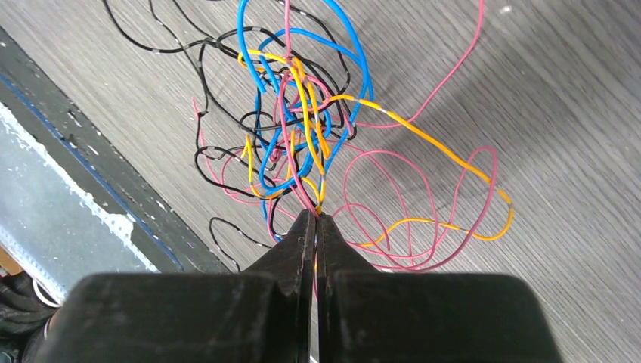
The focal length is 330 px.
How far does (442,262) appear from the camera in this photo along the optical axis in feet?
0.657

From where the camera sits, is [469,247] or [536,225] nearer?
[536,225]

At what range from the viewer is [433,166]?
0.577ft

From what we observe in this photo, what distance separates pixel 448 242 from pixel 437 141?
0.064m

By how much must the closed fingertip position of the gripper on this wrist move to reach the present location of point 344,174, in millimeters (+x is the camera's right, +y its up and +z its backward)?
(17, 22, -55)

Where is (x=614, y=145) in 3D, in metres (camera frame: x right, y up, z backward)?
(0.123, 0.016, -0.136)

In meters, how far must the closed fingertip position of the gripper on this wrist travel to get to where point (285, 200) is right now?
0.091

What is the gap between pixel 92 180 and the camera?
0.348 meters

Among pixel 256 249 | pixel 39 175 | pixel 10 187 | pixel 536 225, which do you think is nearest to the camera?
pixel 536 225

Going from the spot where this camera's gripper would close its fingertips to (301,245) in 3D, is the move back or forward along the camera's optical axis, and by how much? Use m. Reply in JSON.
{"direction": "back", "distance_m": 0.049}

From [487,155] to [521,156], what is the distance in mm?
14

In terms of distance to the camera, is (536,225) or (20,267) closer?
(536,225)

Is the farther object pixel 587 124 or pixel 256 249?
pixel 256 249

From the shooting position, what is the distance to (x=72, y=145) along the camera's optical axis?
1.116 feet

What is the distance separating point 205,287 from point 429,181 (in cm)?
16.4

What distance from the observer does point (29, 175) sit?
16.55 inches

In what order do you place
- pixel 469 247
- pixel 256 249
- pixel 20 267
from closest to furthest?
1. pixel 469 247
2. pixel 256 249
3. pixel 20 267

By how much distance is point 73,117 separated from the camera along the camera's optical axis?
0.318 meters

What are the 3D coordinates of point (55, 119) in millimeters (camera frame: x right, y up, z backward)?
(-274, 65, -332)

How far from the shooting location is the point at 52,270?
57.3 centimetres

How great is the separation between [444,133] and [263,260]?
11.8 cm

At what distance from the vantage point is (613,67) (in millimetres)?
125

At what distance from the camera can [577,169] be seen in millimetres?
146

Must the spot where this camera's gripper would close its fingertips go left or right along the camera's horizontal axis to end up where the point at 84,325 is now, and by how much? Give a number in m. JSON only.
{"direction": "left", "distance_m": 0.020}

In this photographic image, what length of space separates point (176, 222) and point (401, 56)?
0.263 m

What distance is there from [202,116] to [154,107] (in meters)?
0.050

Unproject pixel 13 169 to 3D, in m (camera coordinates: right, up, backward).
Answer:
(-0.416, 0.017, -0.436)
